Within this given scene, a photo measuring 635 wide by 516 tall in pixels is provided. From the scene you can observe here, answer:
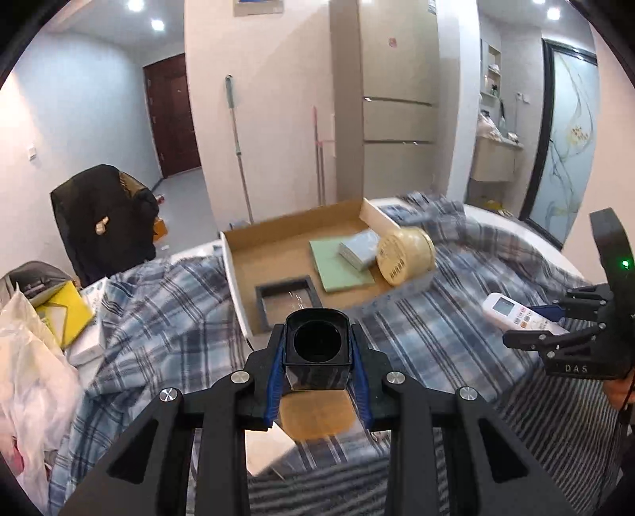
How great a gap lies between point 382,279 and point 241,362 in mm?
203

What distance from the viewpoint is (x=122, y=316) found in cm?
25.5

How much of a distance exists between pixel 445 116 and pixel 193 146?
12.128 ft

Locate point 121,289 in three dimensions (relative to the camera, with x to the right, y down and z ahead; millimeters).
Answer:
(-300, 33, 283)

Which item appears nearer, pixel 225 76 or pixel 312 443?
pixel 312 443

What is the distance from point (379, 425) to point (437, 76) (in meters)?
1.617

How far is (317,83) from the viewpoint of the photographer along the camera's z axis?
1.271 metres

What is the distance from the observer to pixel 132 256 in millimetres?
1096

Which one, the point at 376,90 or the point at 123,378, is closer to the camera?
the point at 123,378

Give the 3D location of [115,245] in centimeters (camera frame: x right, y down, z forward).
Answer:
(-109.1, -12.0, 98.3)

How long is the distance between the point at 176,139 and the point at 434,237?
14.046 ft

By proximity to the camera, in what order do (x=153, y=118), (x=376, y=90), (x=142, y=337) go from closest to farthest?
(x=142, y=337), (x=376, y=90), (x=153, y=118)

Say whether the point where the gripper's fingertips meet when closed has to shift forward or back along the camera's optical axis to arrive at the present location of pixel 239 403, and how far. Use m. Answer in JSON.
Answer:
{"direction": "back", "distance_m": 0.065}

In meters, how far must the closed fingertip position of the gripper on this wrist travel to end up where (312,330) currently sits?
0.018

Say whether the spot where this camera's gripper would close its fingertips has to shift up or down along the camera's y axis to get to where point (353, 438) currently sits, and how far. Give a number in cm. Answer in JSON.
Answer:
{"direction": "down", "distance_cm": 11.0}

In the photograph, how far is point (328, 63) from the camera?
118.9 cm

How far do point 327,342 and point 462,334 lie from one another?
0.705ft

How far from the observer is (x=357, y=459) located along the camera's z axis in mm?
151

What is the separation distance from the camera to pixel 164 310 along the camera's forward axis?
262mm

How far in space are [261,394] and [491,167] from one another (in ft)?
7.486

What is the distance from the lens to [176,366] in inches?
8.38

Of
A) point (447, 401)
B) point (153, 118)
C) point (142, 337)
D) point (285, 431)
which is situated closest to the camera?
point (447, 401)

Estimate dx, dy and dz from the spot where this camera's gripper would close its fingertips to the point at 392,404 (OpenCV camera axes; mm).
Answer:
(24, 8, -65)

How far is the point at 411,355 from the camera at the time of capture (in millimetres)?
232

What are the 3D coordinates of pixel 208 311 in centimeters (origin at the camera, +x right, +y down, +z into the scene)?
(-13.4, 5.4, 27.7)

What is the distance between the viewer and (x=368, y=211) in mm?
387
